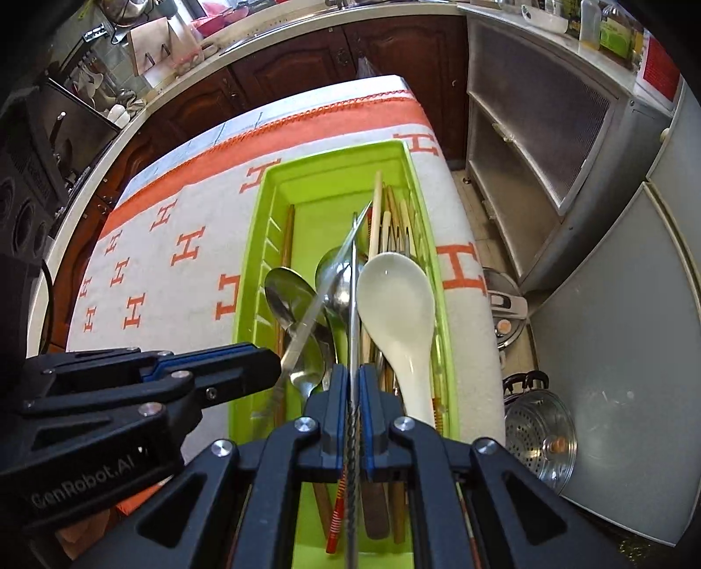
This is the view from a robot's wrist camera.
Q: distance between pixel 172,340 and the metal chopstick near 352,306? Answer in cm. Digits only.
19.0
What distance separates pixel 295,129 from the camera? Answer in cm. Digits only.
29.9
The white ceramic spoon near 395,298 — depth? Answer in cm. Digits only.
14.2
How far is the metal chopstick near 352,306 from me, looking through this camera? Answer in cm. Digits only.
14.4
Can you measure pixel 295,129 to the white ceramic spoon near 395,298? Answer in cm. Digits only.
29.4
